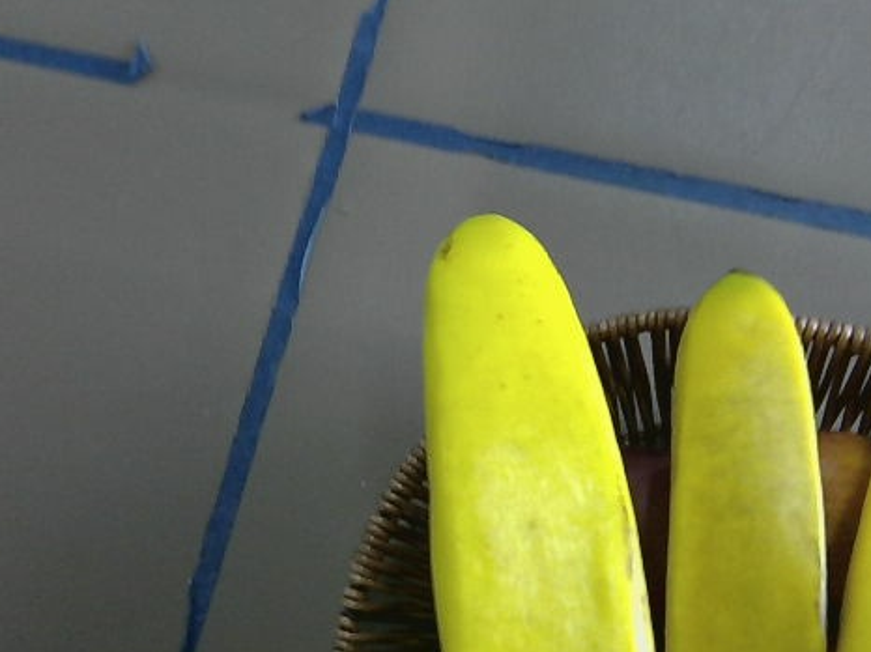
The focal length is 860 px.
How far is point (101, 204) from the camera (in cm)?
35.6
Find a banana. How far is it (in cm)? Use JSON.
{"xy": [535, 552], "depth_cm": 13.6}
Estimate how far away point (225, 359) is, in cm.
34.0
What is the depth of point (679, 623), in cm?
21.4
